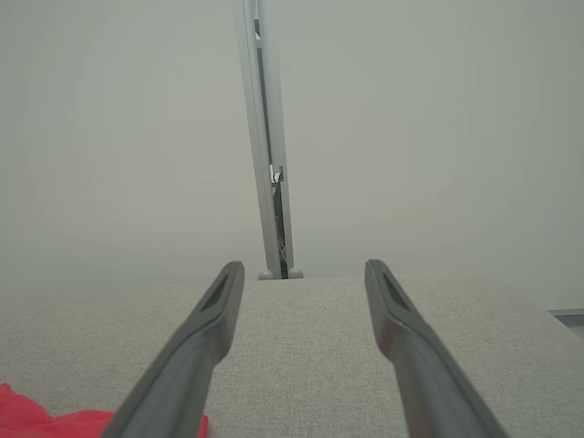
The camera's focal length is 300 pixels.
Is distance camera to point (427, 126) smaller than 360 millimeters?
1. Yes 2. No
2
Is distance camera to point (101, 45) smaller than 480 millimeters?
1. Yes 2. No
2
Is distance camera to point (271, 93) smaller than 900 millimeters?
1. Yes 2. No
1
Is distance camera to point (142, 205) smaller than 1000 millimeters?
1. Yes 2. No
1
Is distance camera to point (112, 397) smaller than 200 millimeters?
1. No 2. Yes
1
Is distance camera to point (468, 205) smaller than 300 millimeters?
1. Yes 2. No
2
